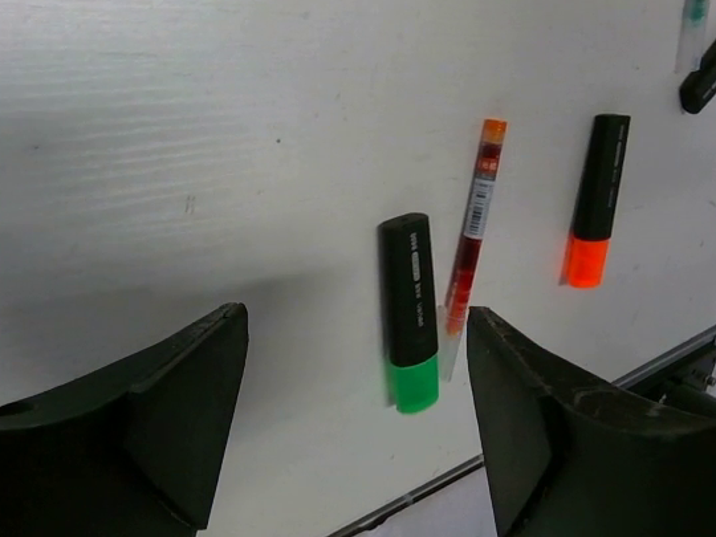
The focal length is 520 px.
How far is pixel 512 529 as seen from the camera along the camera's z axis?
99mm

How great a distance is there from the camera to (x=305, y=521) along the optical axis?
0.918 ft

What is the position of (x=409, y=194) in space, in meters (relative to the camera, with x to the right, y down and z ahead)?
(0.023, -0.034, 0.236)

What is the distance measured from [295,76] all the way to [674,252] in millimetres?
355

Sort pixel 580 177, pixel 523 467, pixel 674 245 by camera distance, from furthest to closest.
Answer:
1. pixel 674 245
2. pixel 580 177
3. pixel 523 467

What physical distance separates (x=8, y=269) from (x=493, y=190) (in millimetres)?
210

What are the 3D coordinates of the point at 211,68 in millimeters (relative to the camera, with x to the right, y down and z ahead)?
(-48, -66, 171)

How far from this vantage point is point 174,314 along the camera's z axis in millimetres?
196

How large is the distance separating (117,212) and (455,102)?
147 millimetres

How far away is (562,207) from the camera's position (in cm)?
30.3

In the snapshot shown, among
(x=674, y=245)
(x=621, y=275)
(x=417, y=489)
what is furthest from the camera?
(x=674, y=245)

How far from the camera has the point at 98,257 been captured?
0.571 feet

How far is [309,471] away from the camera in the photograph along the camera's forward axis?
0.877 ft

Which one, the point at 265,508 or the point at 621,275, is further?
the point at 621,275

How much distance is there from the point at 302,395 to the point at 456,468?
151 millimetres

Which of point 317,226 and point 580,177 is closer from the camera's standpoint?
point 317,226

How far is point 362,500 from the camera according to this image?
0.30 m

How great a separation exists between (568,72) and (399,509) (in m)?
0.27

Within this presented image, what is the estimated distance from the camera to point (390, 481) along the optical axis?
309 millimetres

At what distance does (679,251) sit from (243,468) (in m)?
0.37

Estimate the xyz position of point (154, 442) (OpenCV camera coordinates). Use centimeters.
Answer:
(-3.5, 3.0, 9.1)

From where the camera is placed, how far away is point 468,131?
242 millimetres

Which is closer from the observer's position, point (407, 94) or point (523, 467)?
point (523, 467)
